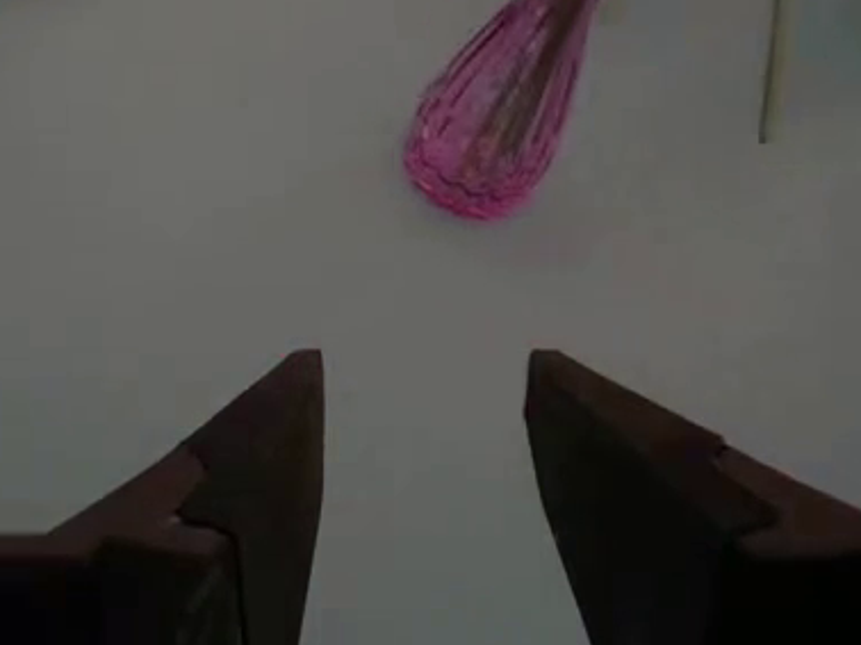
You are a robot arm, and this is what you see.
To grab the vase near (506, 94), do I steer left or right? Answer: Right
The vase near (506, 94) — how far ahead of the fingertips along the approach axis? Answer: 0.21 m
